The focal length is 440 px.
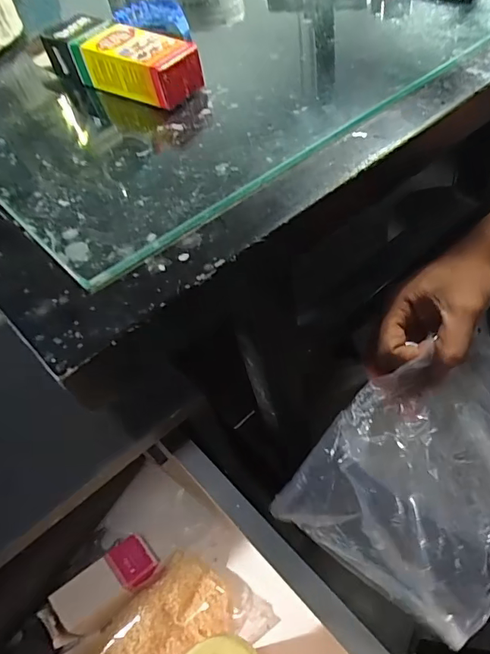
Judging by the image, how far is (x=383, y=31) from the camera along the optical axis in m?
0.36

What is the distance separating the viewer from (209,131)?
300mm

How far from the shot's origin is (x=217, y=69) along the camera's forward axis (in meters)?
0.60

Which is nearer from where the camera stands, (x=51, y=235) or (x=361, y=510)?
(x=51, y=235)

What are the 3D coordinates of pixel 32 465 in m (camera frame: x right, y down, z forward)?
(-0.157, 0.114, 0.372)

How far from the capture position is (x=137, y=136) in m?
0.30

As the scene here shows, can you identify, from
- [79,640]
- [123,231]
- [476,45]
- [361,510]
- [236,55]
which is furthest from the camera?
[236,55]

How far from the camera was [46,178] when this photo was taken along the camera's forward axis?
29.1cm

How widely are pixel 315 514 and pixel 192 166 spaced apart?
0.24 meters

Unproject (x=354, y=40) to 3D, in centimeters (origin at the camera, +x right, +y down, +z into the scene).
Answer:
(9.0, -21.3, 34.8)

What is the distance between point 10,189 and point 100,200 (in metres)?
0.05

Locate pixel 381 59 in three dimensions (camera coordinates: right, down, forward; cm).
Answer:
(10.5, -19.0, 32.6)

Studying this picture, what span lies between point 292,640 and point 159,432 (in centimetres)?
24.5

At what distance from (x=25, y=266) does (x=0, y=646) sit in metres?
0.37

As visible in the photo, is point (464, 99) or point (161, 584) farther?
point (161, 584)

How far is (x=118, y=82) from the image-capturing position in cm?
32.7

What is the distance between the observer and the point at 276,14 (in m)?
0.54

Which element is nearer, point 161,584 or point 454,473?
point 454,473

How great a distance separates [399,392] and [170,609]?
12.48 inches

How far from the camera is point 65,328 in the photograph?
0.722 ft

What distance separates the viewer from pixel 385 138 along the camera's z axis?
0.27 metres

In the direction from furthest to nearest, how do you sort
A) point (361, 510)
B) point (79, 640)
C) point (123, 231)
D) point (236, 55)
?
1. point (236, 55)
2. point (79, 640)
3. point (361, 510)
4. point (123, 231)
